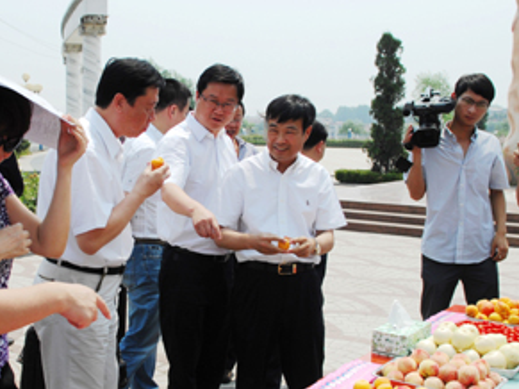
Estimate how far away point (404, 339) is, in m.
2.71
